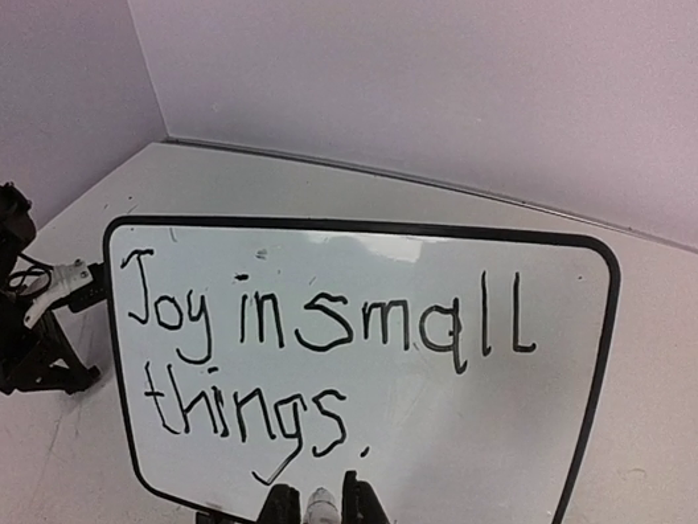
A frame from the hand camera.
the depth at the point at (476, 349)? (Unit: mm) 212 millimetres
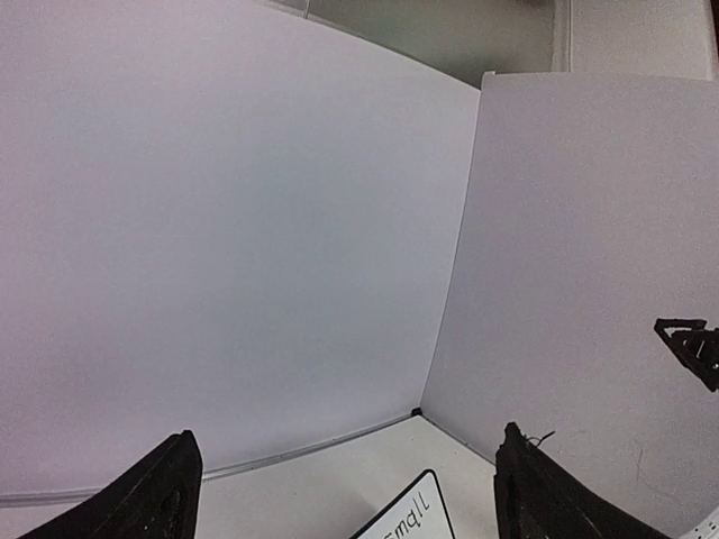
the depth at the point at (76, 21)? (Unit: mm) 385 millimetres
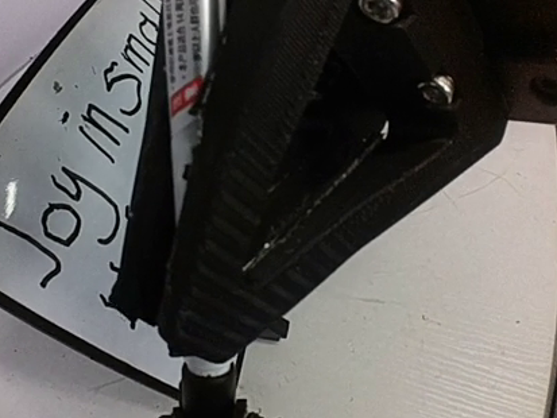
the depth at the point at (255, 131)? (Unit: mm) 65 millimetres
